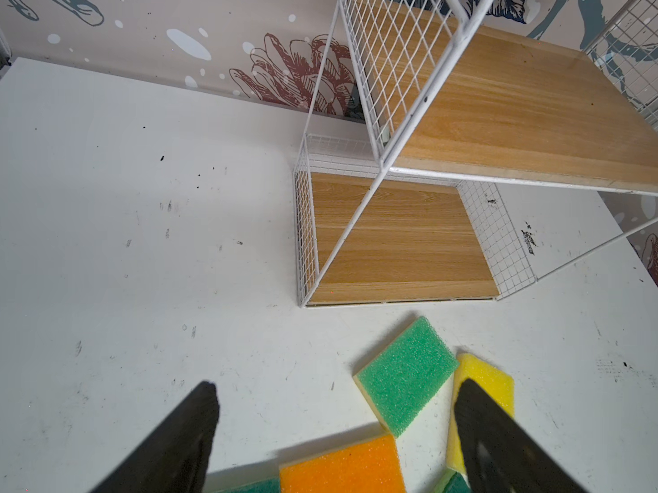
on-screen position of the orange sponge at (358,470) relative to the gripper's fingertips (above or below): below
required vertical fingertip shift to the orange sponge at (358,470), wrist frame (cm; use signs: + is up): -23.8
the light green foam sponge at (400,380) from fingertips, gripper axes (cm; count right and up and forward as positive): [+7.6, -21.3, +16.4]
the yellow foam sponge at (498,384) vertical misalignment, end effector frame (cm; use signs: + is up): -24.4
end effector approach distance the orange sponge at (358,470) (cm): 9.5
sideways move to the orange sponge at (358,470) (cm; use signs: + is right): +2.4
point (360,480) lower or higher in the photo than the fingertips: lower
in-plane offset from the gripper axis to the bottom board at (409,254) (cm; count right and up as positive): [+11.2, -14.8]
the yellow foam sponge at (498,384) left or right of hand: right
